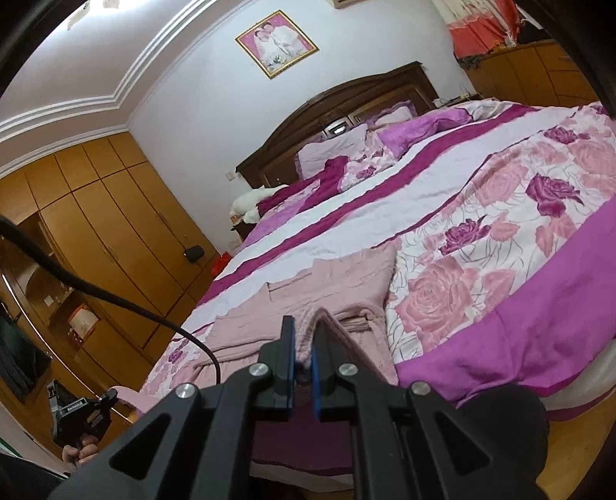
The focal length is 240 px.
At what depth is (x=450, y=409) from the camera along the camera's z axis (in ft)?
0.169

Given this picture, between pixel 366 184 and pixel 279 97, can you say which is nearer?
pixel 366 184

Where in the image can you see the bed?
[539,323]

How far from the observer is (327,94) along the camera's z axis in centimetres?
166.5

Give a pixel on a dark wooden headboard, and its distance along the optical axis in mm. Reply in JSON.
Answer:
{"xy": [347, 96], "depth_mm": 1647}

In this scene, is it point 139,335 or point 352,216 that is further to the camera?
point 139,335

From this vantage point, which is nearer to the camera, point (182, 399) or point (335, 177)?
point (182, 399)

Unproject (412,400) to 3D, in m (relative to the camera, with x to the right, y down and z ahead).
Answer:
(0.037, 0.044, 0.060)

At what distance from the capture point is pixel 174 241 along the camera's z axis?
2.330 m

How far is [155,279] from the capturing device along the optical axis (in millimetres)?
1955

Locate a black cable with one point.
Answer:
[116,298]

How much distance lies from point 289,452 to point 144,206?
2640mm

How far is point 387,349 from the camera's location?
0.239 m

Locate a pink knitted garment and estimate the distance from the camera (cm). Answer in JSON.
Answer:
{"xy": [347, 285], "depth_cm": 39.1}

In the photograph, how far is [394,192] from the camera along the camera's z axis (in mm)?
573

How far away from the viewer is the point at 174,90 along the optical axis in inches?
72.29

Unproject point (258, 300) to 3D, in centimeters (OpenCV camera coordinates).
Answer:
(-9.8, 9.3, 57.8)

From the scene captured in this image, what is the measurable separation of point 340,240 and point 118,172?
2.635 meters

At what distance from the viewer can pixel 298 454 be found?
234 millimetres

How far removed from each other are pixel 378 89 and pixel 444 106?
58.5 centimetres

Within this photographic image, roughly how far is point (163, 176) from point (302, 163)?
1.809 m
